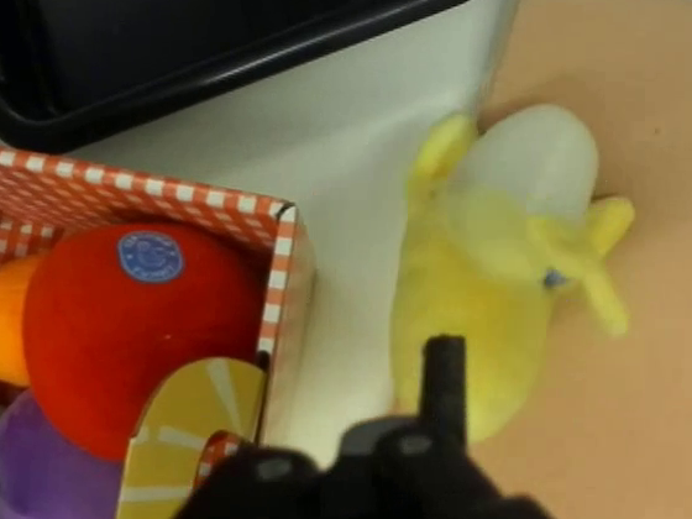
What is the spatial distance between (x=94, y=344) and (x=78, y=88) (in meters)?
0.165

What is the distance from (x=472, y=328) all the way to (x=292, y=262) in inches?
2.57

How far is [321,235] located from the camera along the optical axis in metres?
0.387

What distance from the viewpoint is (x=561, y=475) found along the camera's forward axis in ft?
1.133

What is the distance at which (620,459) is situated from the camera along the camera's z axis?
340 mm

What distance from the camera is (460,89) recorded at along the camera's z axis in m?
0.372

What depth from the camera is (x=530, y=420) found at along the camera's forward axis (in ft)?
1.145

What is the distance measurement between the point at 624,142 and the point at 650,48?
0.037m

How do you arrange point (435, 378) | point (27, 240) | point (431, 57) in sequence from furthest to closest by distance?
point (27, 240), point (431, 57), point (435, 378)

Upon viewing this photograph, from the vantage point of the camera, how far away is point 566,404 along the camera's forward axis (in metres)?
0.346

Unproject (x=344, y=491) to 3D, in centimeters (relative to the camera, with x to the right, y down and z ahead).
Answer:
(0.0, 3.1, 12.1)

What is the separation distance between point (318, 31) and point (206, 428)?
0.542ft

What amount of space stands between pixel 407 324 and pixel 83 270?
0.107 meters

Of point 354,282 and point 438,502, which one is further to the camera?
point 354,282

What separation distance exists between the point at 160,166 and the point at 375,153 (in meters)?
0.096

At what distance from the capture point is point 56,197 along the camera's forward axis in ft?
1.116

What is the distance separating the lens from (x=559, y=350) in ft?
1.139

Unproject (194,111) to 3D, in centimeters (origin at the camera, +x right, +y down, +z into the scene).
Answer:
(-6.5, -6.4, 40.5)

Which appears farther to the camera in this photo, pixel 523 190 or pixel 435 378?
pixel 523 190

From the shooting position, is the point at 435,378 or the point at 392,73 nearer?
the point at 435,378

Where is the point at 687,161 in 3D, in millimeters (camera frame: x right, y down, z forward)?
(131, -38, 336)

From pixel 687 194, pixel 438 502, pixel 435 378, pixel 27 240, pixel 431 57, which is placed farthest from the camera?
pixel 27 240

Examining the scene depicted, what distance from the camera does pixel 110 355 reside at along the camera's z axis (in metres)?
0.296
